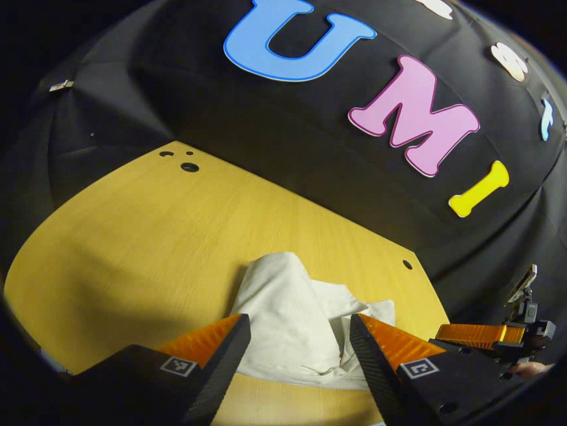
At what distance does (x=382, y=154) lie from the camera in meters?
0.519

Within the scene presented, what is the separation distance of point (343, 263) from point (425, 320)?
35.2 centimetres

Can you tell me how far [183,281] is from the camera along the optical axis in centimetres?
29.4

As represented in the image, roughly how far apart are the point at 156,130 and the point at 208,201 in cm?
37.1

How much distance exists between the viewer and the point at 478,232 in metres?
0.635

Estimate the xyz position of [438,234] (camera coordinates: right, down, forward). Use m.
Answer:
(0.618, 0.090, 0.681)

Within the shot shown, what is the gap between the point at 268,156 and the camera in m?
0.580

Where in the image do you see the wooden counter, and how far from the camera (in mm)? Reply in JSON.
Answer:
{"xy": [144, 246], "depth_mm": 308}

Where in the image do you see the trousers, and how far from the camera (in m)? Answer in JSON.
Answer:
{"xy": [296, 324], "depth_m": 0.239}

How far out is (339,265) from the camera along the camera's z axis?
1.700ft

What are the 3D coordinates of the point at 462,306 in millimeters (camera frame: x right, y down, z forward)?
(830, 490, 628)

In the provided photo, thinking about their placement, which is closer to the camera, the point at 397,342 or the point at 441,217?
the point at 397,342

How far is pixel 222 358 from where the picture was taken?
0.076 metres

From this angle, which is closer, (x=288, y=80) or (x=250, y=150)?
(x=288, y=80)

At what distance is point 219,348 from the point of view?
0.086 m

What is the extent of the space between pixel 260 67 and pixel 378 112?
311 mm

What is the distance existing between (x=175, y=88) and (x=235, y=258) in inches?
21.41

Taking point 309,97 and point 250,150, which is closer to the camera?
point 309,97

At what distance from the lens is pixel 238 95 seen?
1.487ft
